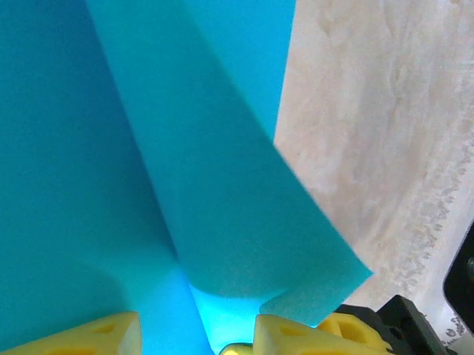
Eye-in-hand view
Prompt: How far away along the pointing direction is the creased teal-blue paper sheet @ (108, 175) from the gripper fingertips?
Response: About 0.5 centimetres.

Prompt: Sideways adjustment for the creased teal-blue paper sheet @ (108, 175)?
Response: Left by 2.1 centimetres.

